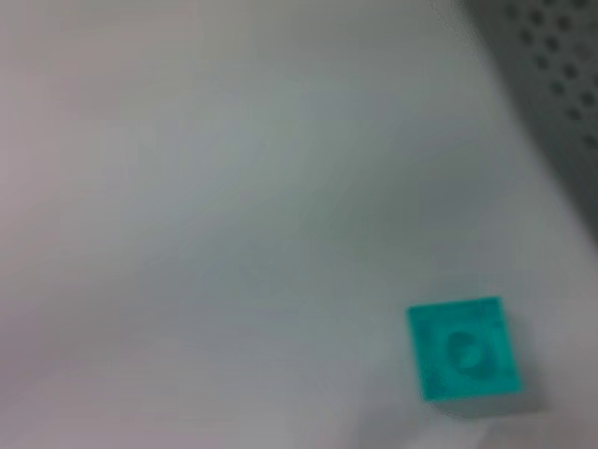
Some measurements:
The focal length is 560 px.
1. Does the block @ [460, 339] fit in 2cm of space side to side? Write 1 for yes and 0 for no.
0
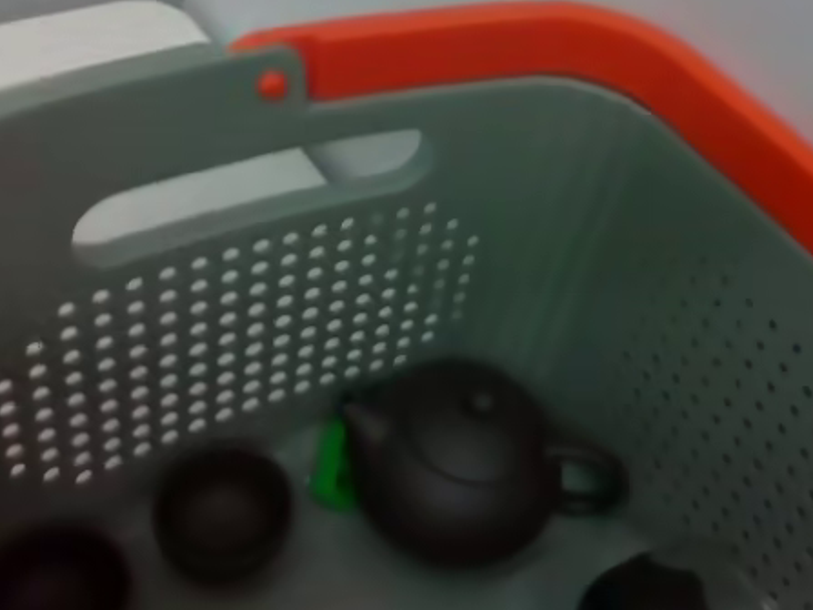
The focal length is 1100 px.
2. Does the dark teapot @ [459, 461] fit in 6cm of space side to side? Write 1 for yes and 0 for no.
0
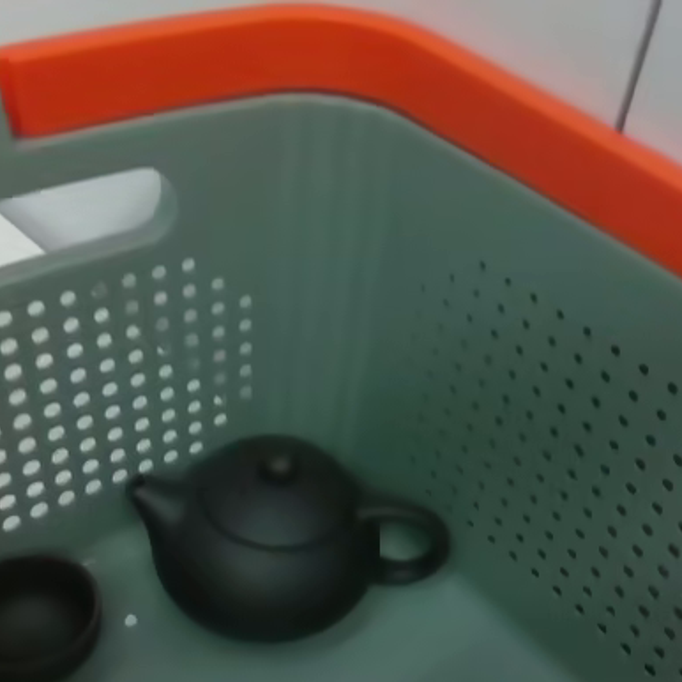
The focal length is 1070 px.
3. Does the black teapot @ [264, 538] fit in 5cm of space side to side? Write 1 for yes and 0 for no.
0
